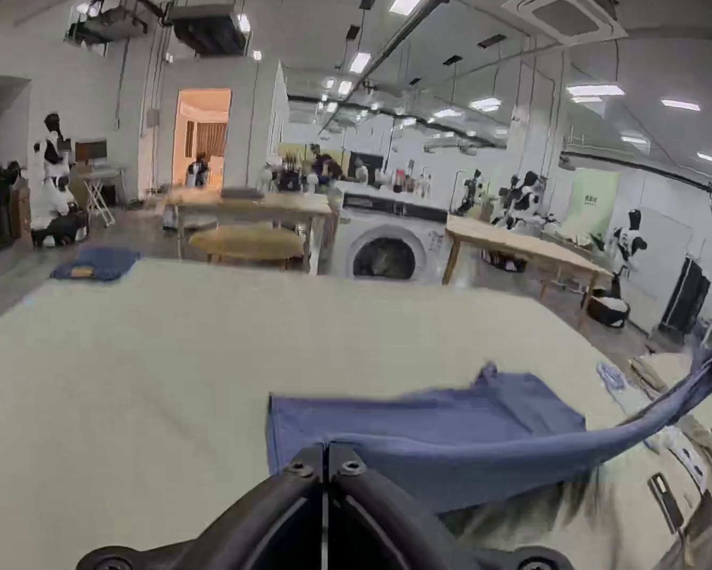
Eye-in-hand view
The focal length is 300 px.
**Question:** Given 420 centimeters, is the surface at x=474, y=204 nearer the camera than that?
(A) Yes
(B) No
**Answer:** B

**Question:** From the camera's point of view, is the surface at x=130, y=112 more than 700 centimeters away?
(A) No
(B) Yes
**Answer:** A

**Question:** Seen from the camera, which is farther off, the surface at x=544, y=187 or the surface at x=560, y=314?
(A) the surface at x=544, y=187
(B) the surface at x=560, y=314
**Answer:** A

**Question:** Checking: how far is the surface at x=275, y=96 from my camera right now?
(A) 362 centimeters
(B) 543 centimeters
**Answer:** B

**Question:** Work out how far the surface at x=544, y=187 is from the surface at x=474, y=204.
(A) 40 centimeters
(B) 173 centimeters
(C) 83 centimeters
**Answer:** B

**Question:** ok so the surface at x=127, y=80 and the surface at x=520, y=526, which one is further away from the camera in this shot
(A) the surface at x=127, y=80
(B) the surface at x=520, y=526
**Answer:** A

